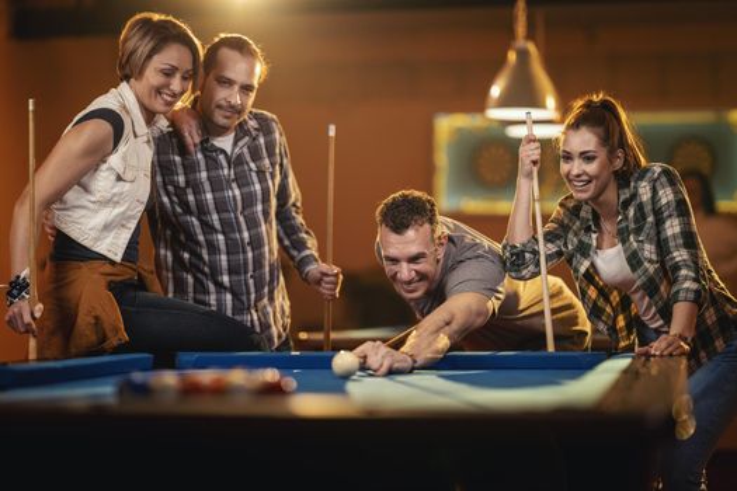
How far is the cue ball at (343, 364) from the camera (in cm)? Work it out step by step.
Edge pixels: (331, 364), (360, 364)
True size: about 6.5 cm
Apparent size = 360 - 331 = 29 px
Focal length: about 1090 px
Distance = focal length * true size / apparent size = 1090 * 6.5 / 29 = 244.3 cm
